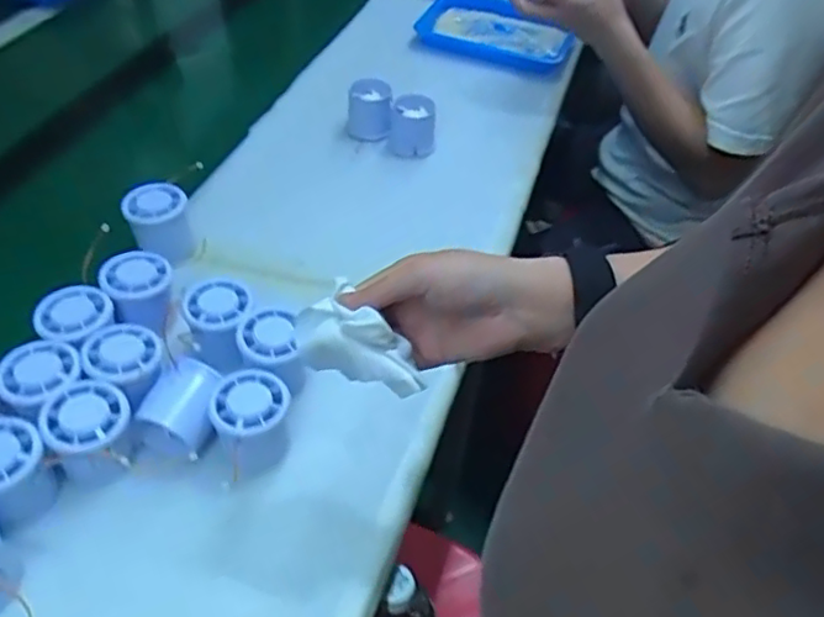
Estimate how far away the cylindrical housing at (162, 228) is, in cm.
67.4
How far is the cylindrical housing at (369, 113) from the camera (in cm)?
84.5
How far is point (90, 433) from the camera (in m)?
0.478
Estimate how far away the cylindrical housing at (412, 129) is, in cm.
84.2
